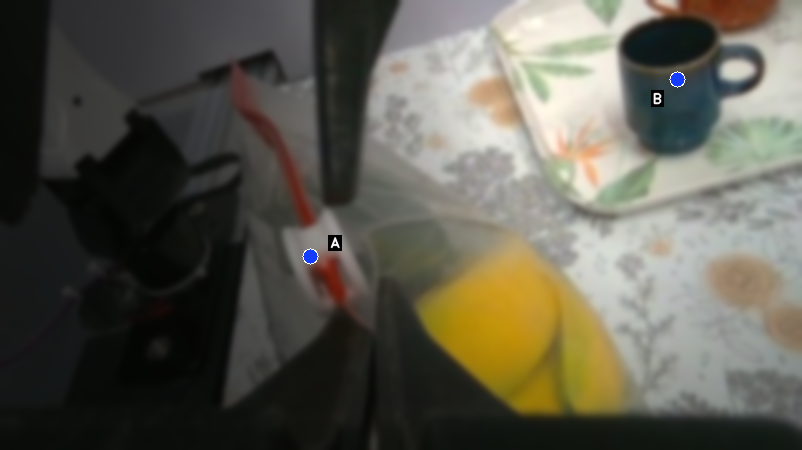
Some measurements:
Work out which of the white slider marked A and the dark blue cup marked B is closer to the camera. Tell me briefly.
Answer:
The white slider, I think.
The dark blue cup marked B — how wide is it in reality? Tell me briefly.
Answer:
82 mm or so.
